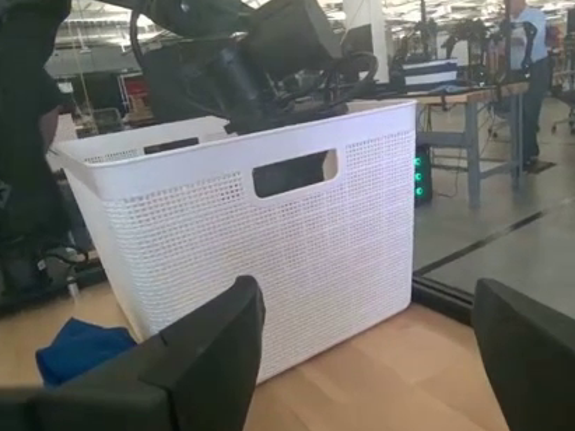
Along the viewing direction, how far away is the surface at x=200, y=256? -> Roughly 334 mm.
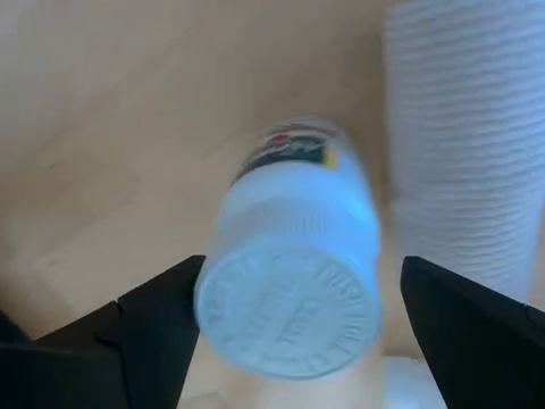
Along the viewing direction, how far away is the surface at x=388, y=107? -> Roughly 141 mm.
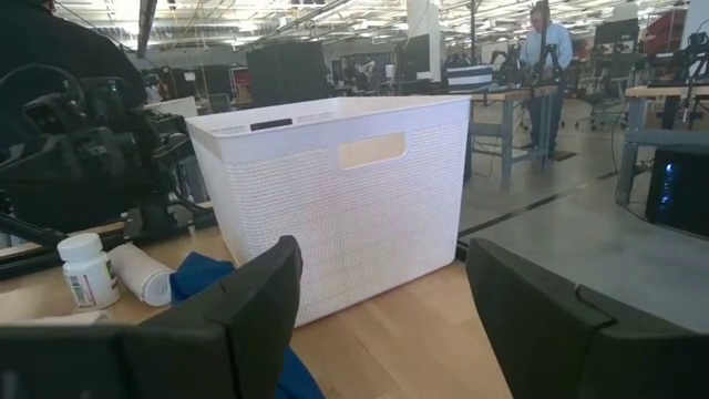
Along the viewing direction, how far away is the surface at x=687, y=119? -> Roughly 2474 mm.
